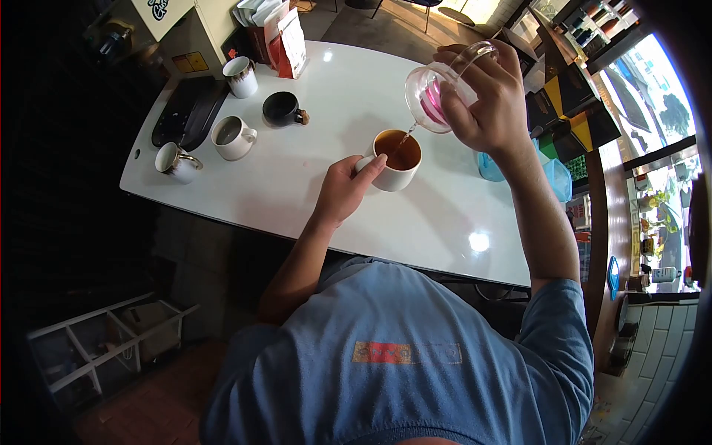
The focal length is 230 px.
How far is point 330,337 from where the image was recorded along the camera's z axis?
0.208 m

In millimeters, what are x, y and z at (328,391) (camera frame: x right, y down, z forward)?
(-25, 132, 151)

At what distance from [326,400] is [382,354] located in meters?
0.067

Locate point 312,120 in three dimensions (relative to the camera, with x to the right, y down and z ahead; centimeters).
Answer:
(-11.0, -25.6, 48.8)

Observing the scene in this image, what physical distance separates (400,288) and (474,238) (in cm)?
29.6

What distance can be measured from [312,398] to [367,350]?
0.232 feet

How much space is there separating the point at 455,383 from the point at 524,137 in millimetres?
244

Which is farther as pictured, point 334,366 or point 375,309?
point 375,309

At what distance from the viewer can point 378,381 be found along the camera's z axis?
0.159m

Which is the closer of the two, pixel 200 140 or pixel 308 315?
pixel 308 315

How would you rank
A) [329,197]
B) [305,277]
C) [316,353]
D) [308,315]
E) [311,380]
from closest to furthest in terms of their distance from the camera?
1. [311,380]
2. [316,353]
3. [308,315]
4. [329,197]
5. [305,277]

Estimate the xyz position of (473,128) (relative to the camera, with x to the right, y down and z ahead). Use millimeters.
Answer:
(103, -91, 173)

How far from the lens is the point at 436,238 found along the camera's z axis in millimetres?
498

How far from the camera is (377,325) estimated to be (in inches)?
8.97

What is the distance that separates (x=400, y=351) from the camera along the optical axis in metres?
0.190

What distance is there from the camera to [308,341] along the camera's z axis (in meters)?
0.202

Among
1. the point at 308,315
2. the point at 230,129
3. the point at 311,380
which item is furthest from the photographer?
the point at 230,129

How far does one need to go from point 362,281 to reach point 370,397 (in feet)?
0.639

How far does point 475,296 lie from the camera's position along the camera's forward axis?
1445 millimetres

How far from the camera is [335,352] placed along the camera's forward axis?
0.622 feet

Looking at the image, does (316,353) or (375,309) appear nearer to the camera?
(316,353)

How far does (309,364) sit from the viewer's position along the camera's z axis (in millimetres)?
176

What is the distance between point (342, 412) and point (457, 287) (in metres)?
1.643
